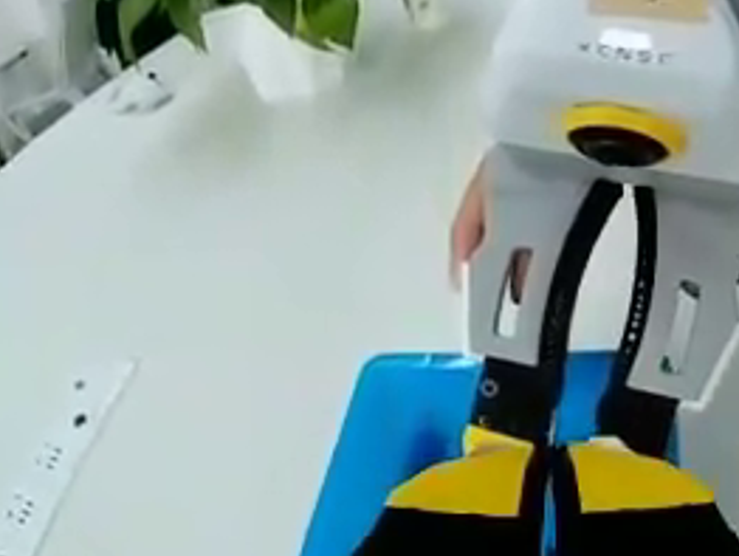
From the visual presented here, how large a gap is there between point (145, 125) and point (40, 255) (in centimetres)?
27.9

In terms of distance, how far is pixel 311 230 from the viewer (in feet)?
1.428

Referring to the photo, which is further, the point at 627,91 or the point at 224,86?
the point at 224,86

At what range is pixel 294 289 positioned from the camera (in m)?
0.388

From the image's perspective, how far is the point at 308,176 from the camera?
50.4cm

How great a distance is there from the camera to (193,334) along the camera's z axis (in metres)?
0.381

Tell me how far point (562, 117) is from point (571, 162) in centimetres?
4.2

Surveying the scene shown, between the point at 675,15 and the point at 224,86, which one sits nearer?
the point at 675,15

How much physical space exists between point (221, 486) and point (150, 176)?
414 mm

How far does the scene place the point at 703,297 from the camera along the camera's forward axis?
0.148 metres

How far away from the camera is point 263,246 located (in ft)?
1.439

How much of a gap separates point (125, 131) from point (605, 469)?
2.629ft

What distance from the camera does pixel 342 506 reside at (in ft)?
0.684

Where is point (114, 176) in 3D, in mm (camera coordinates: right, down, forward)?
(-302, -102, 641)

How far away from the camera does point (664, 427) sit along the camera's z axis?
0.152 meters

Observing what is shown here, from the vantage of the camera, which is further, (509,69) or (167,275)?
(167,275)

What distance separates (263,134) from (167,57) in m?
0.587

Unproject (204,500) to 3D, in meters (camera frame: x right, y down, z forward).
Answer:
(-0.088, 0.112, 0.278)

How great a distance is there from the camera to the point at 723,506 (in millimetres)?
193

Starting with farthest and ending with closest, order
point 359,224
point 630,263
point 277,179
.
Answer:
point 277,179 → point 359,224 → point 630,263

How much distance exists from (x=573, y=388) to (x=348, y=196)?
0.912 feet

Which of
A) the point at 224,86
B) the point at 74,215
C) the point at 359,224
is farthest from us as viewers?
the point at 224,86

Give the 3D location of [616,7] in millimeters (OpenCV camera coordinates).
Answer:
(50, -57, 107)
